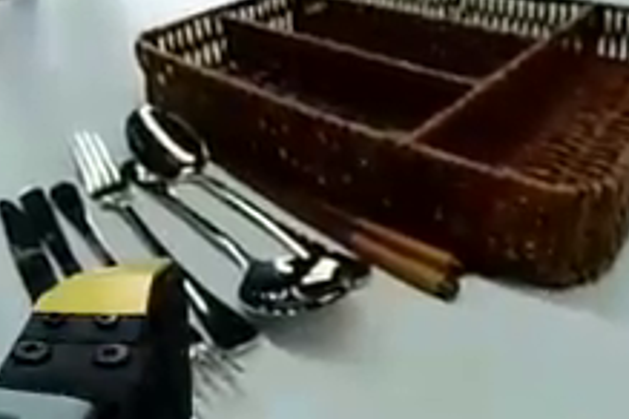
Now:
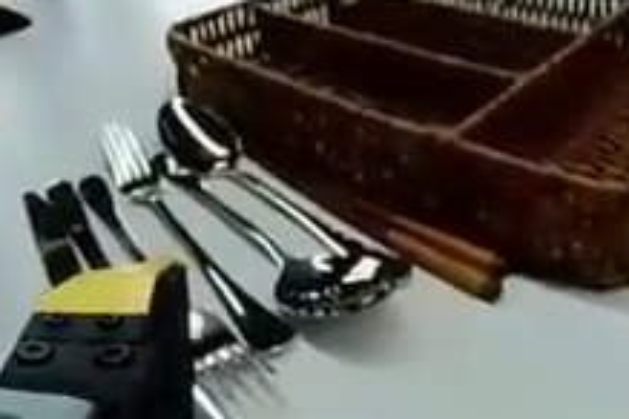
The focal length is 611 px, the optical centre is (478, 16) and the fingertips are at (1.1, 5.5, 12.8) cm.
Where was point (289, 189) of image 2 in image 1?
[253, 193]
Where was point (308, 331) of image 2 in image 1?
[270, 330]
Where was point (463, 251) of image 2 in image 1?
[421, 251]
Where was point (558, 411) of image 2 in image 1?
[513, 406]
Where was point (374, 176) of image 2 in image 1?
[335, 180]
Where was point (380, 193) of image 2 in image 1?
[342, 196]
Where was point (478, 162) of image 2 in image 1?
[434, 165]
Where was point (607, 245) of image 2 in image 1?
[559, 245]
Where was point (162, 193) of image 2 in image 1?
[131, 199]
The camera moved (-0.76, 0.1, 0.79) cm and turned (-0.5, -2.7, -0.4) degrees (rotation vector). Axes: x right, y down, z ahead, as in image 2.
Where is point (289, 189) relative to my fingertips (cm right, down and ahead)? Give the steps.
Match in image 1: (253, 193)
Lens distortion: too large to triangulate
Depth ≈ 31.3 cm
Right of the camera ≈ -10.3 cm
Down from the camera ≈ 9.5 cm
From the fingertips = (right, down, depth) − fingertips = (-10.3, 9.5, 31.3) − (1.1, 5.5, 12.8) = (-11.4, 4.0, 18.5) cm
If I closed now, would that point be between the fingertips? no
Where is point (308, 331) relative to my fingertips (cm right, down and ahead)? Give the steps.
Match in image 1: (270, 330)
Lens distortion: too large to triangulate
Depth ≈ 21.6 cm
Right of the camera ≈ -6.9 cm
Down from the camera ≈ 12.8 cm
From the fingertips = (right, down, depth) − fingertips = (-6.9, 12.8, 21.6) − (1.1, 5.5, 12.8) = (-8.0, 7.3, 8.8) cm
If I closed now, would that point be between the fingertips? no
